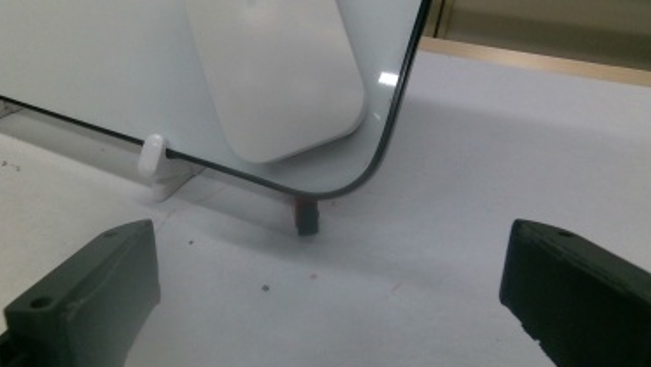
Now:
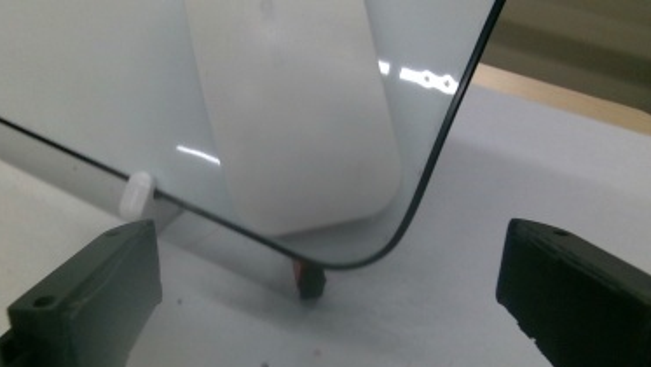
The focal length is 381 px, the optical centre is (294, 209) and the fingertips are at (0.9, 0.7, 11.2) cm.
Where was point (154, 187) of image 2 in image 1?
[165, 146]
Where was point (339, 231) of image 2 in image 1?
[324, 160]
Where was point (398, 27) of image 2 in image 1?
out of view
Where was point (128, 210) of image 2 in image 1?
[144, 168]
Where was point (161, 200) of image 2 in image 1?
[173, 158]
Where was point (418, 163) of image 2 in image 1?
[386, 94]
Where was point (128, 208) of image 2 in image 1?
[144, 167]
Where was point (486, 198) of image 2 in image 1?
[479, 150]
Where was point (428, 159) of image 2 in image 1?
[395, 90]
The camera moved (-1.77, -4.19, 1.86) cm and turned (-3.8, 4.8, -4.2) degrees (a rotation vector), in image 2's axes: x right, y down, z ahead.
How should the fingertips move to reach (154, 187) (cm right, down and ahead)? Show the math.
Match in image 1: (165, 146)
Lens distortion: small
Without the rotation = (165, 146) rotated by (3.8, -4.8, 4.2) degrees = (132, 106)
Disparity in y = 106 - 187 = -81 px
Pixels from centre = 106 - 209 = -103 px
Depth = (focal length * move down - pixels from centre * move ahead) / disparity = (381 * (-4.19) - (-103) * 1.86) / (-81) = (-1596.39 - (-191.58)) / (-81) = -1404.81 / (-81) = 17.3 cm
Right of the camera = (x - centre x) * depth / focal length = (154 - 294) * 17.3 / 381 = -6.4 cm
Down from the camera = (y - centre y) * depth / focal length = (187 - 209) * 17.3 / 381 = -1.0 cm
From the fingertips = (right, down, depth) - fingertips = (-6.4, -1.0, 17.3) - (0.9, 0.7, 11.2) = (-7.3, -1.7, 6.1) cm
Would the fingertips close on that exact spot? no
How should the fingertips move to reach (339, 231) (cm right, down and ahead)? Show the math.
Match in image 1: (324, 160)
Lens distortion: small
Without the rotation = (324, 160) rotated by (3.8, -4.8, 4.2) degrees = (297, 135)
Disparity in y = 135 - 231 = -96 px
Pixels from centre = 135 - 209 = -74 px
Depth = (focal length * move down - pixels from centre * move ahead) / disparity = (381 * (-4.19) - (-74) * 1.86) / (-96) = (-1596.39 - (-137.64)) / (-96) = -1458.75 / (-96) = 15.2 cm
Right of the camera = (x - centre x) * depth / focal length = (339 - 294) * 15.2 / 381 = 1.8 cm
Down from the camera = (y - centre y) * depth / focal length = (231 - 209) * 15.2 / 381 = 0.9 cm
From the fingertips = (right, down, depth) - fingertips = (1.8, 0.9, 15.2) - (0.9, 0.7, 11.2) = (0.9, 0.2, 4.0) cm
Would the fingertips close on that exact spot? no
